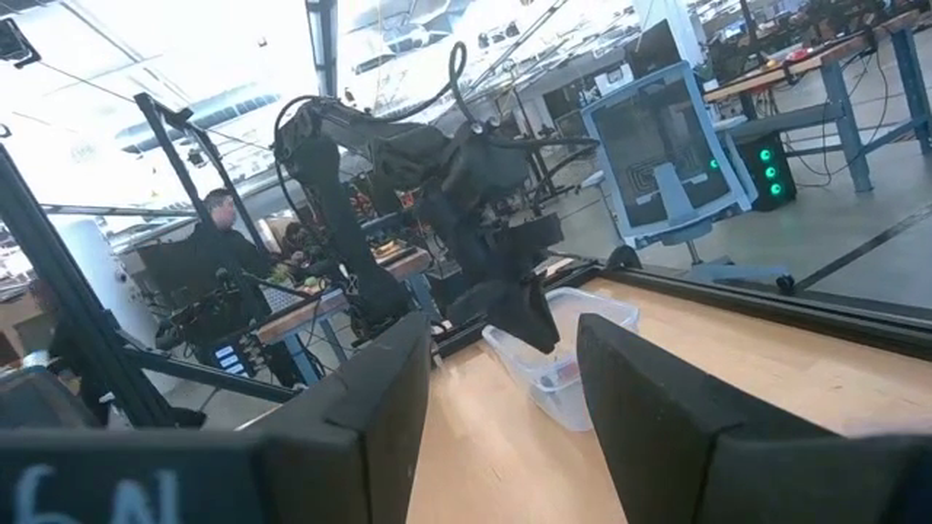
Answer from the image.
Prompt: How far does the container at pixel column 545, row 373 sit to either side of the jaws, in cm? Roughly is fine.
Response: 6 to the right

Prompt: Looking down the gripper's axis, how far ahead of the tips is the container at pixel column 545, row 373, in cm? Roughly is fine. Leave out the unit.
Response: 27

